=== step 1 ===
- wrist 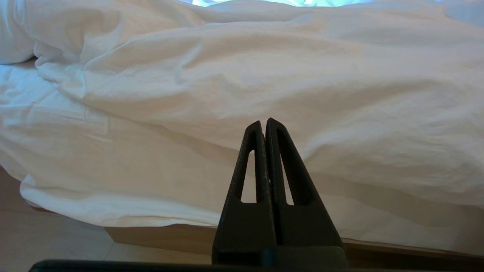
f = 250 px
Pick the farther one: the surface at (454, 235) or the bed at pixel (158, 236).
bed at pixel (158, 236)
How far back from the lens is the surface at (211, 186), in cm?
45.8
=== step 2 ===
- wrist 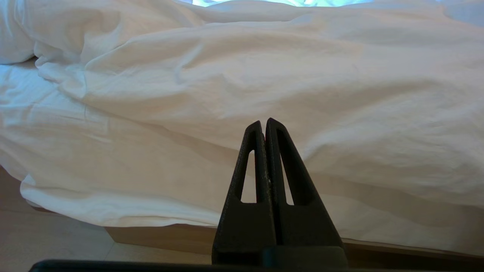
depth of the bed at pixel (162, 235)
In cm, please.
68.3
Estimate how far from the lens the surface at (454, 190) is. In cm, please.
28.6
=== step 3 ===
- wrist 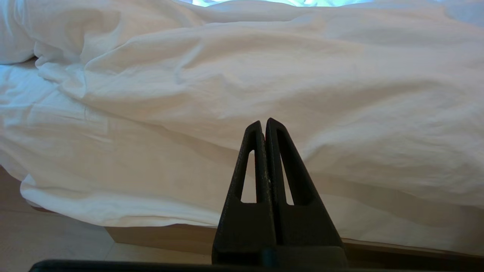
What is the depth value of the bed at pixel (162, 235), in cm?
68.2
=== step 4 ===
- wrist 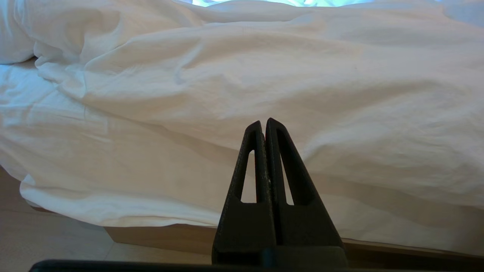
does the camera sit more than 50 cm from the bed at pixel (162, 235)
Yep
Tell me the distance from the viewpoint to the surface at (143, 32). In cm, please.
36.8
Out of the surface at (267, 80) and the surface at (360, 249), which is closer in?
surface at (267, 80)
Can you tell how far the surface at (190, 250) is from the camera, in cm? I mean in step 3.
71.7
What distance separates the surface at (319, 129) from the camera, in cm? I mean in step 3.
30.4
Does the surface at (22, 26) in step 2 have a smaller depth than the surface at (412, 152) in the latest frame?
Nope
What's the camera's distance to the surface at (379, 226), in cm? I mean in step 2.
42.5
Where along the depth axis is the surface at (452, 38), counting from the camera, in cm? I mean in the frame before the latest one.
32.9
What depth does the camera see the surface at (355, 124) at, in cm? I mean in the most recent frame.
29.4
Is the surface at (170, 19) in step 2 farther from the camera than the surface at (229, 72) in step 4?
Yep
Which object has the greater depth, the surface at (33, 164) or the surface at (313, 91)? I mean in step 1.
surface at (33, 164)
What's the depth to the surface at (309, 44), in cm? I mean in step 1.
33.2
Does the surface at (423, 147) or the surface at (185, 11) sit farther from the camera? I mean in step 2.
surface at (185, 11)
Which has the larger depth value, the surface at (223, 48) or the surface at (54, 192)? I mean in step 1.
surface at (54, 192)
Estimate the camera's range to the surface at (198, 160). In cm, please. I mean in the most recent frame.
42.8
